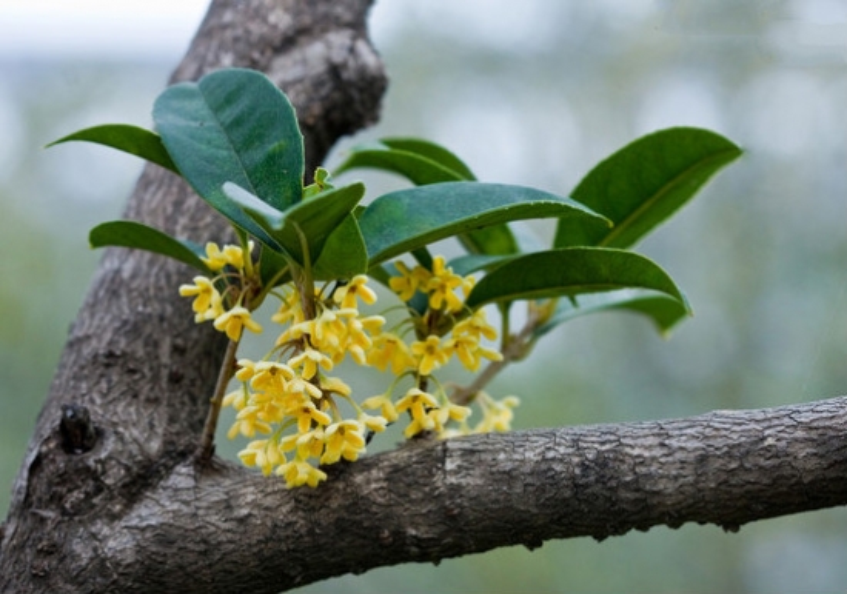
distance from camera to the yellow flower at (470, 351), in mm? No need to be exact. Digits only.
389

distance from camera to the stem at (216, 403), in mm? No need to be exact. Digits only.
388

distance from camera to the point at (601, 497), in mm? No need to be exact. Digits only.
363

distance from camera to the green leaf at (451, 213), in mm? No need to be exact. Digits only.
356

distance from camera to the knot on branch at (77, 430), in mm? No need to be exact. Digits only.
404

distance from camera to the point at (254, 266), in mm? No need to be exact. Digits only.
380

What's the depth of the point at (83, 447) in this frame, in mm? No need to be exact. Digits only.
406

Give the depth of the point at (761, 420) relative to the camera. (Unit: mm) No need to be exact. Digits only.
359

